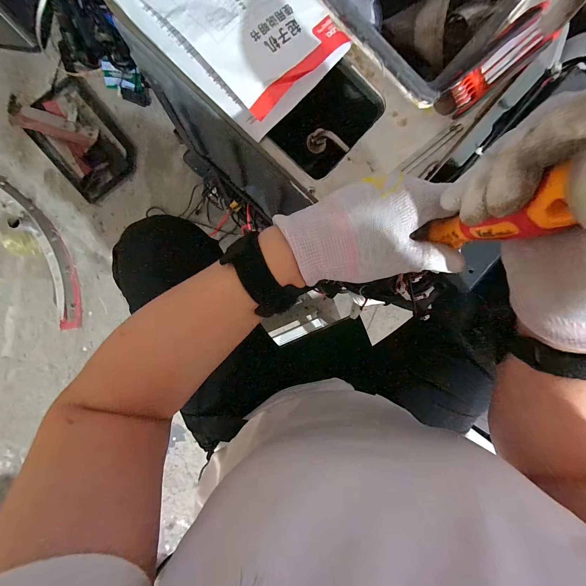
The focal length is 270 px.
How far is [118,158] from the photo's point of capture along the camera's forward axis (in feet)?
2.652

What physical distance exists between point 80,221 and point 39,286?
8.97 inches

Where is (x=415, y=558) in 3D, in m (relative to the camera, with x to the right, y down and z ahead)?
(0.060, 0.130, 0.134)

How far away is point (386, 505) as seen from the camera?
161mm

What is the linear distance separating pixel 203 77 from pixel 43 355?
0.976 meters

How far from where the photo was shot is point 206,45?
9.16 inches

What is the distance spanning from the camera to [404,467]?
0.625 feet

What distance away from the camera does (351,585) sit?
125 millimetres

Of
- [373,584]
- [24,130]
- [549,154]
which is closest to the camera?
[549,154]

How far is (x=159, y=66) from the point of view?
0.265 meters

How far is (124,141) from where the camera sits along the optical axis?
80.6 cm

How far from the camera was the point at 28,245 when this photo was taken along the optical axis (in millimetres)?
747

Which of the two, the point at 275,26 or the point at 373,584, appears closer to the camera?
the point at 373,584

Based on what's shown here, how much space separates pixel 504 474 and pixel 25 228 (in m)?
1.038

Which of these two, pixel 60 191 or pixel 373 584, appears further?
pixel 60 191

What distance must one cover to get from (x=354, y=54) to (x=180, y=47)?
0.169 meters

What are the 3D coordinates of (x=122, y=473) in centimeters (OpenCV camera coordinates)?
(-11.7, 12.4, 18.8)

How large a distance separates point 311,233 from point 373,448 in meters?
0.179

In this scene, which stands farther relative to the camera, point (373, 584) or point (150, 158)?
point (150, 158)

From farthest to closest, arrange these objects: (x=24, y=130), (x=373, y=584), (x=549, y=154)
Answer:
1. (x=24, y=130)
2. (x=373, y=584)
3. (x=549, y=154)

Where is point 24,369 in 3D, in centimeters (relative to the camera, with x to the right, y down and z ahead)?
(-79.7, 22.7, 81.1)

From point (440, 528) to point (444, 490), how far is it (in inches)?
0.92

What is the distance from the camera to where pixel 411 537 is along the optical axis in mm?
142
